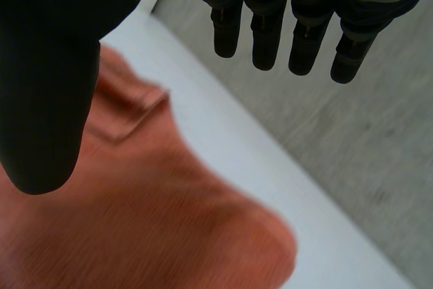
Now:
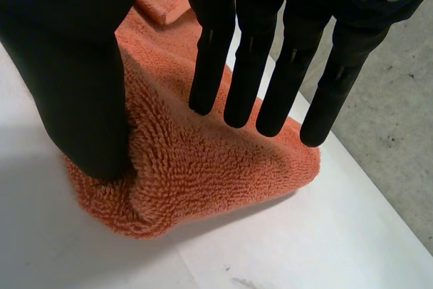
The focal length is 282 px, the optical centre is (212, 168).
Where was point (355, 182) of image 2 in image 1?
[348, 247]
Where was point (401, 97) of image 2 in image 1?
[383, 153]
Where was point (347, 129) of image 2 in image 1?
[335, 186]
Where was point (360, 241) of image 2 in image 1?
out of view
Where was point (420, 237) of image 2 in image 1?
out of view
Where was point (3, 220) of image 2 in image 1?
out of view
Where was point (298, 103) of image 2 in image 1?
[283, 166]
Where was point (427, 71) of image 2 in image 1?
[404, 128]
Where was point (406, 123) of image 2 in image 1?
[392, 178]
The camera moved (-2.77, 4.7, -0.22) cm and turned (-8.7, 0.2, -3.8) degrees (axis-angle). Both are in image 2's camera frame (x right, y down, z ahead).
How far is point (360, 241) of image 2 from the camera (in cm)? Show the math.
Same point in image 1: out of view, so can't triangulate
Estimated depth ≈ 29.6 cm
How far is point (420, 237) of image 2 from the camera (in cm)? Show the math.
Same point in image 1: out of view, so can't triangulate
Estimated depth ≈ 53.0 cm
